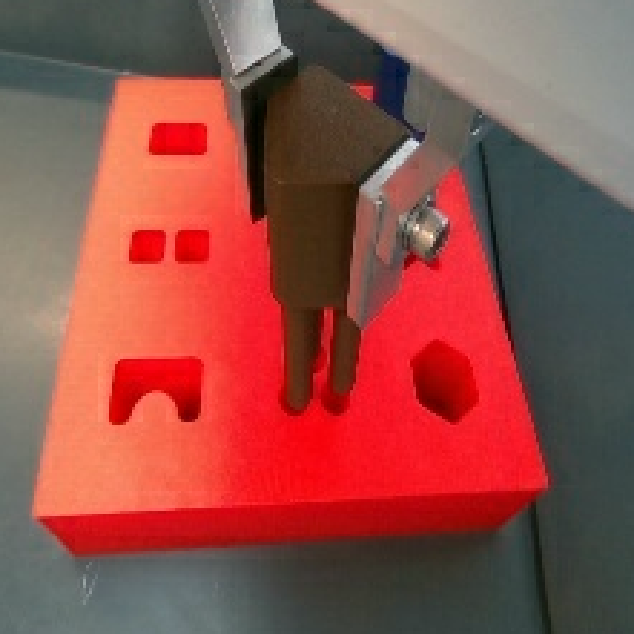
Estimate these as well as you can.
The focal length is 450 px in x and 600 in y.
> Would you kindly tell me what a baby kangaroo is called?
A joey
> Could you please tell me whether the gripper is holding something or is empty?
The gripper is holding a brown piece between its fingers.
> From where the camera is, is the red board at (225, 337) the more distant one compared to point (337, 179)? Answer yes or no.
yes
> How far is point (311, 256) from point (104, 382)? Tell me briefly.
Estimated: 126 mm.
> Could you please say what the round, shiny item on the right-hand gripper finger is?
It looks like the head of a metal screw or bolt.
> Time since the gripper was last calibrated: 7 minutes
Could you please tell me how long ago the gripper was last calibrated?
7 minutes ago
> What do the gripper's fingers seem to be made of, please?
They seem to be made of silvery metal.
